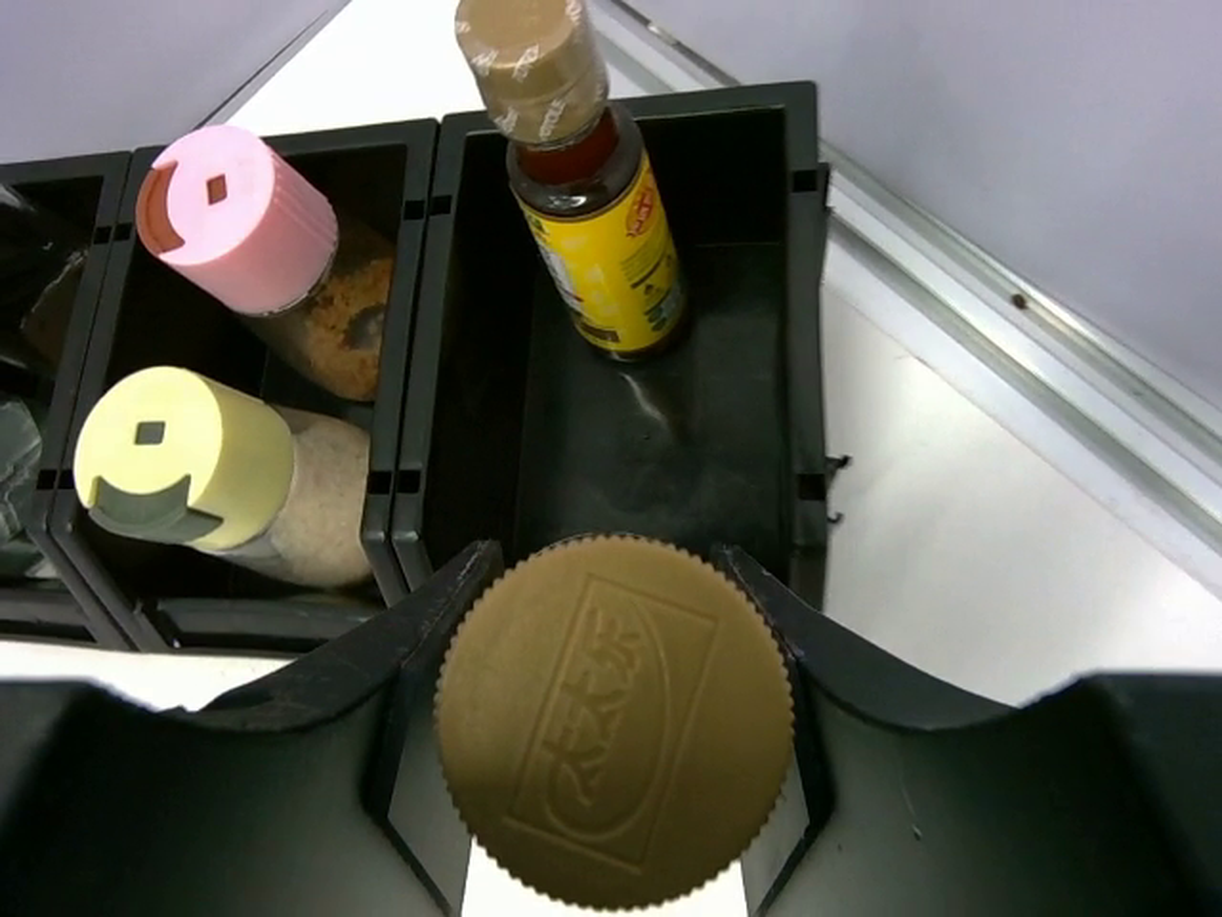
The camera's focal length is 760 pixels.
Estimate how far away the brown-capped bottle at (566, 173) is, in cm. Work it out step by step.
Physical size ~ 3.4 cm
Edges: (516, 192), (641, 146)
Size in pixels = sqrt((641 - 516)**2 + (192 - 146)**2) = 133 px
Depth = focal length * physical size / size in pixels = 760 * 3.4 / 133 = 19.4 cm
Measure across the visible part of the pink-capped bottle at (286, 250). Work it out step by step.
Physical size ~ 4.5 cm
Edges: (237, 312), (327, 200)
Size in pixels = sqrt((327 - 237)**2 + (312 - 200)**2) = 144 px
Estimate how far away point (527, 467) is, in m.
0.293
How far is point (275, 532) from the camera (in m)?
0.229
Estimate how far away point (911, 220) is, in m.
0.314
